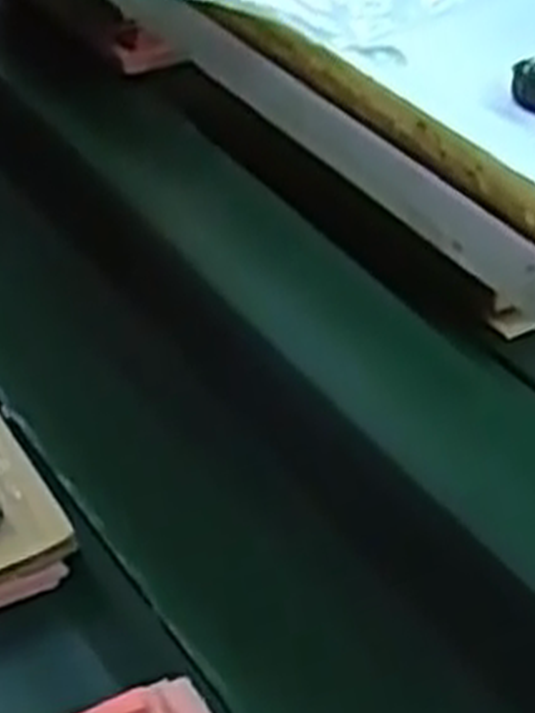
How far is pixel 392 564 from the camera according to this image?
3.317ft

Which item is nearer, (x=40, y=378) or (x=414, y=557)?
(x=414, y=557)

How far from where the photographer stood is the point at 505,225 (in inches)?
17.50

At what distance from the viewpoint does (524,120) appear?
48.0 cm

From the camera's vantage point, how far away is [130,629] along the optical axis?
2.882 feet

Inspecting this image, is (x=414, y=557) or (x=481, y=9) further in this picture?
(x=414, y=557)

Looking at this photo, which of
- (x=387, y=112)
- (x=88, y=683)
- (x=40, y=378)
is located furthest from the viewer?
(x=40, y=378)

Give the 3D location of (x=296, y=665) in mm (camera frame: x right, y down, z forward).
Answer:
(24, 252, 1047)

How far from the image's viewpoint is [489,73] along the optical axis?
19.67 inches

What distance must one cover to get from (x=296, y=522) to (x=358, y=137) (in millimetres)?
628

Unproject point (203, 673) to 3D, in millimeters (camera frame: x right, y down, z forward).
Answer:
(-43, 212, 854)

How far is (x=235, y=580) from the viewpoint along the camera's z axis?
112.6cm

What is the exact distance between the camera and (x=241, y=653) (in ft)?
3.569

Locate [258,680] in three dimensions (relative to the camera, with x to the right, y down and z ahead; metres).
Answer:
(-0.008, 0.269, 1.063)

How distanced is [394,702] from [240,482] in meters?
0.275

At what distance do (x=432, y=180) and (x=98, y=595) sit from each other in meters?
0.506

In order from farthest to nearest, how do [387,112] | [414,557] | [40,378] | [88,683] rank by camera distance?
[40,378] → [414,557] → [88,683] → [387,112]

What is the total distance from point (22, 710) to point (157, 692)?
0.109 meters

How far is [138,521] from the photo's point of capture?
4.105ft

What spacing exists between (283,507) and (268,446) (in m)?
0.067

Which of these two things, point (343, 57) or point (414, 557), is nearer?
point (343, 57)

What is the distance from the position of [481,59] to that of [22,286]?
3.247 feet

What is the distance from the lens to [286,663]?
41.54 inches
